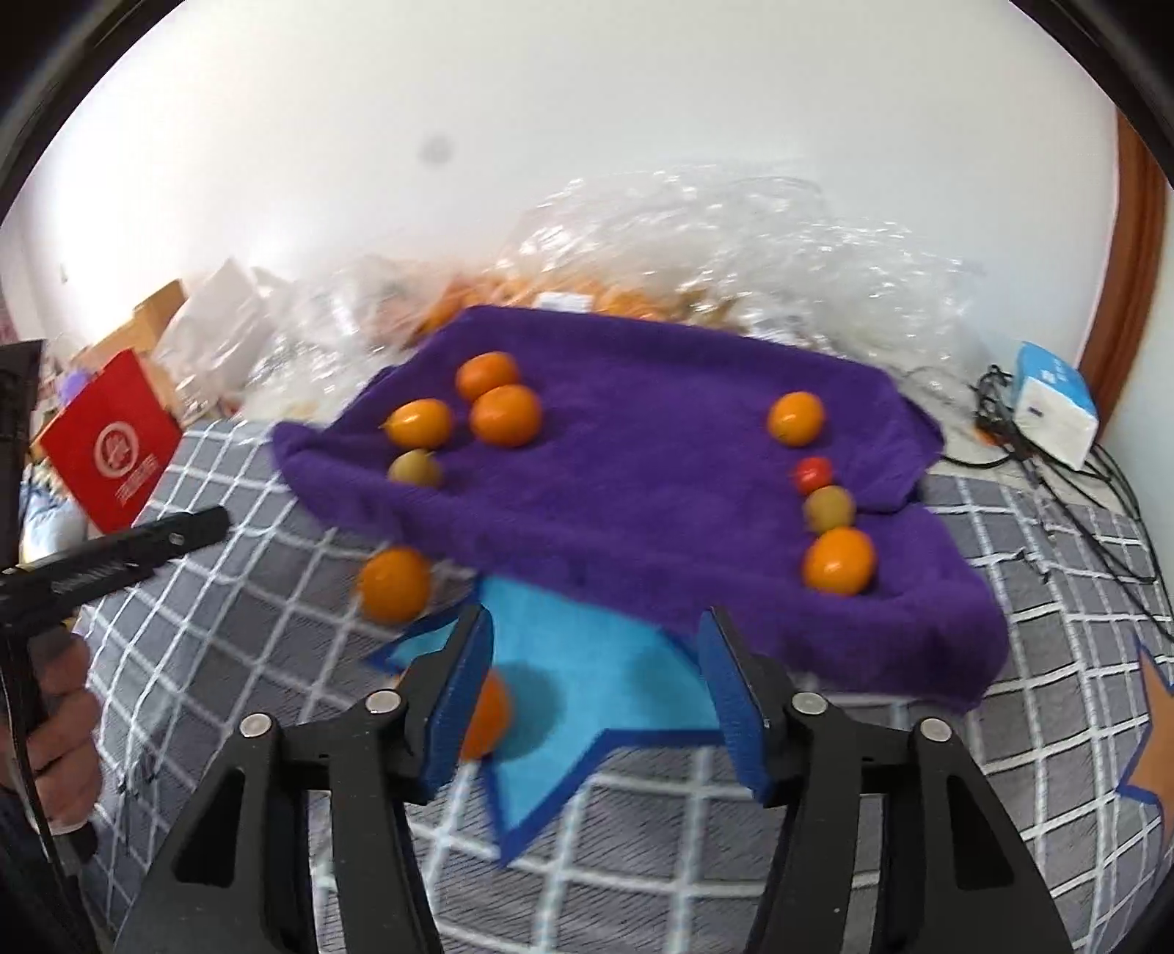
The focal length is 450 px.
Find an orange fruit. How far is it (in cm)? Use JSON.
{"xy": [507, 415], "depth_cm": 25.2}
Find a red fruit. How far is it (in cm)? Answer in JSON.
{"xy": [813, 472], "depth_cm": 21.4}
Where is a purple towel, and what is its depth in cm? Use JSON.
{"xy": [654, 501], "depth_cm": 23.0}
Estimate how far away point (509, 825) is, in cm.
12.8
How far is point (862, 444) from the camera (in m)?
0.249
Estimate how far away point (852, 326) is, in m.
0.320
